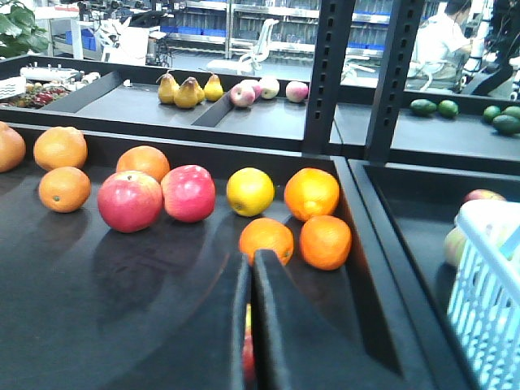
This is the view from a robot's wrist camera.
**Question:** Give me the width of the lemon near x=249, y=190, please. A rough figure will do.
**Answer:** 8 cm

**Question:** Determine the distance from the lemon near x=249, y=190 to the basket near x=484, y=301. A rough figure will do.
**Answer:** 37 cm

